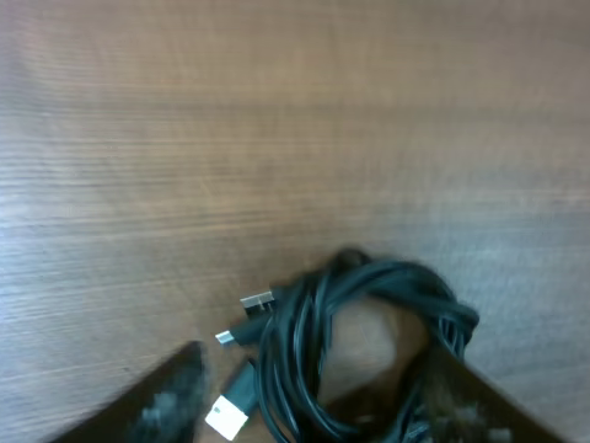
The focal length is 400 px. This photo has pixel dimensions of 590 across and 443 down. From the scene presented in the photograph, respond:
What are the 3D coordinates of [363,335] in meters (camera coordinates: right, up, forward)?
(0.030, -0.050, 0.175)

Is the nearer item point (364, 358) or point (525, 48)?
point (364, 358)

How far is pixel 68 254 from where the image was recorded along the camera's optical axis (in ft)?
0.502

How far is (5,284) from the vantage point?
0.484ft

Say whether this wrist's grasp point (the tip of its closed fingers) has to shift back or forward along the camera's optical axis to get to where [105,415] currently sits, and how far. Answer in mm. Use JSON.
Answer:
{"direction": "back", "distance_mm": 33}

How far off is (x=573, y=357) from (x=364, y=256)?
0.424 feet

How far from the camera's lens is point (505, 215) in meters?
0.200

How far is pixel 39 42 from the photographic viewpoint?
16.0 centimetres

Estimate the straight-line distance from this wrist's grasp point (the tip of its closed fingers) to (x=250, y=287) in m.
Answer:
0.075

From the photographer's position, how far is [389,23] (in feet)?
0.651

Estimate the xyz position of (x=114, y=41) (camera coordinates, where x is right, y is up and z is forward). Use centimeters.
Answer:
(-7.3, 7.4, 16.7)

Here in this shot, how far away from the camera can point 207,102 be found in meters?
0.172

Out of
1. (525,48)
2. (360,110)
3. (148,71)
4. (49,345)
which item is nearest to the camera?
(49,345)

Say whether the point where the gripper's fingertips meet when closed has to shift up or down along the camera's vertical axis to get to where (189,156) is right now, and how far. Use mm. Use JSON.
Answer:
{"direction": "up", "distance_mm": 61}

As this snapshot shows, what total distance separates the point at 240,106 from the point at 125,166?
53mm

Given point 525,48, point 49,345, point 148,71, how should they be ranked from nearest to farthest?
point 49,345 → point 148,71 → point 525,48

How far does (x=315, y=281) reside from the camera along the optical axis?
16.7 cm

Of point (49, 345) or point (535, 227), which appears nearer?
point (49, 345)

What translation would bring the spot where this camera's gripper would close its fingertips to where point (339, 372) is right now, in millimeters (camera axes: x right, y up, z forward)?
(15, -31, 75)

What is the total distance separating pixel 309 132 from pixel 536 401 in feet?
0.571

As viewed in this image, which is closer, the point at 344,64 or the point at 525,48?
the point at 344,64

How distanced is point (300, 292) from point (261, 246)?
0.084ft

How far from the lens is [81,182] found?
0.158 m

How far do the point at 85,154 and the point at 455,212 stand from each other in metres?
0.166

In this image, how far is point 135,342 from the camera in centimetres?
15.4

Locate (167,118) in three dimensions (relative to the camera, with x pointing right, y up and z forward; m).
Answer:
(-0.052, 0.042, 0.168)

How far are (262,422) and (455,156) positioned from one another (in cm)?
15.2
